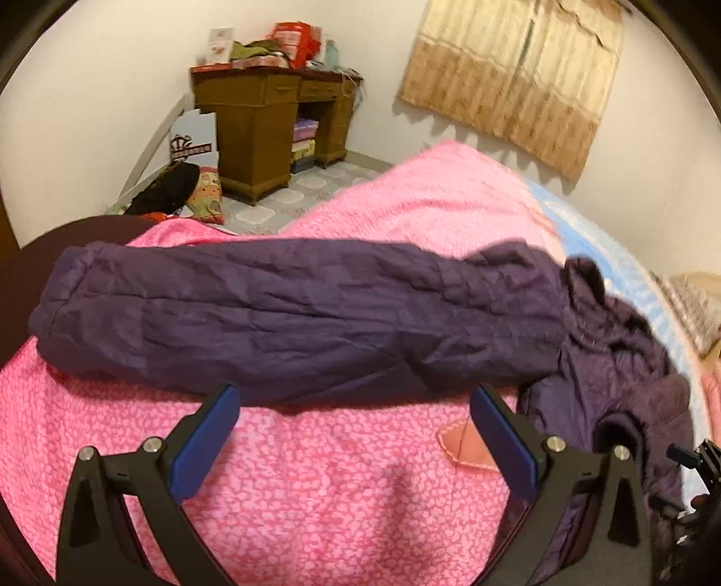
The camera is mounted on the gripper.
In this image, the depth of the spot at (424, 116) is roughly 61.8 inches.
Of the spot at (311, 390) and the spot at (443, 404), the more distant from the viewpoint is the spot at (443, 404).
Of the pink patterned bed cover near (316, 473) and the spot at (582, 237), the one with the larger depth is the spot at (582, 237).
The spot at (468, 144) has a depth from the camera of 62.1 inches.
The distance between the lens and the spot at (435, 286) is 7.7 inches.
From where the picture was taken, the spot at (359, 242) is about 7.8 inches away.
The direct distance between the spot at (435, 286) and the pink patterned bed cover near (316, 473) works out to 5.8 inches.
